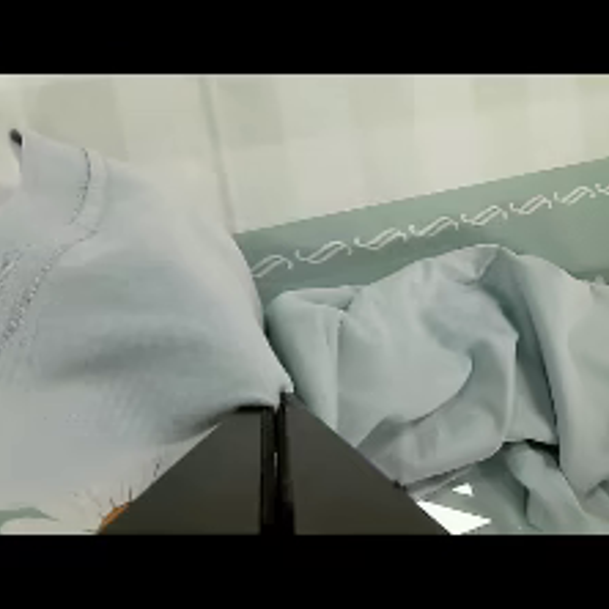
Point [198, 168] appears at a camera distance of 30.7cm.
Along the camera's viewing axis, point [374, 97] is 34.4cm out.
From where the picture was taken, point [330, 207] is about 33.7cm away.
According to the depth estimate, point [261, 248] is 32.3cm from the camera.
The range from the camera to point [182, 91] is 30.1cm.
